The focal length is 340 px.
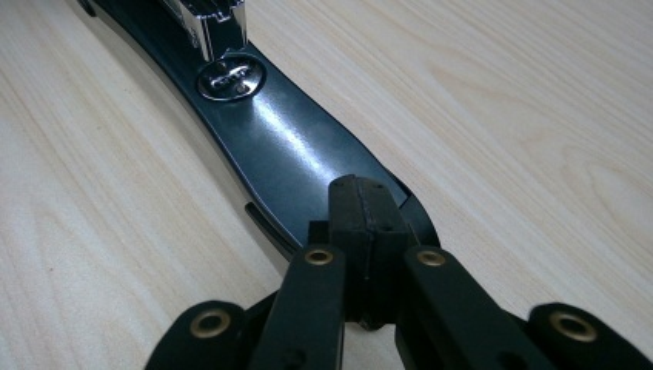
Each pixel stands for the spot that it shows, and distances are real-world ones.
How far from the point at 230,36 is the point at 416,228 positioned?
0.090 meters

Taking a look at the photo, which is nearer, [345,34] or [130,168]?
[130,168]

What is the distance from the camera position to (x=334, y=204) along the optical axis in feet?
0.281

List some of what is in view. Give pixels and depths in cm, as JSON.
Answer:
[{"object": "chrome staple channel", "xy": [207, 23], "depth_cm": 10.8}]

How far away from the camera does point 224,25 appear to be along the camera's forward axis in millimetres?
112

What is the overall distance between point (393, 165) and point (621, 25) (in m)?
0.203

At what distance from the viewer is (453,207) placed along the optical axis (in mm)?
139

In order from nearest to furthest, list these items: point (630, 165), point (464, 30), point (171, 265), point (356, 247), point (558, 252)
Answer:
point (356, 247), point (171, 265), point (558, 252), point (630, 165), point (464, 30)

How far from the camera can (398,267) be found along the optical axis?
7.5cm

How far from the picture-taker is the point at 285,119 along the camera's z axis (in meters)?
0.130

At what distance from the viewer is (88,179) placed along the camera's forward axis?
0.125 m

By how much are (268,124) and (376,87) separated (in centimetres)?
6.5

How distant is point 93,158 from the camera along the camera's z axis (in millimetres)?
129

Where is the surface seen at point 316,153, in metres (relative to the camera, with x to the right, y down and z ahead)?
(-0.004, -0.012, 0.124)

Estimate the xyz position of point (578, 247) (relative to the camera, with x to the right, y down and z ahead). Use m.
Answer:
(0.104, 0.026, 0.137)

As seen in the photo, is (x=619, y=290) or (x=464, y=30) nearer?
(x=619, y=290)

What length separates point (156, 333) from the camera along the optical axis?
10.5 centimetres

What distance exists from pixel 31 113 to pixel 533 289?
8.28 inches
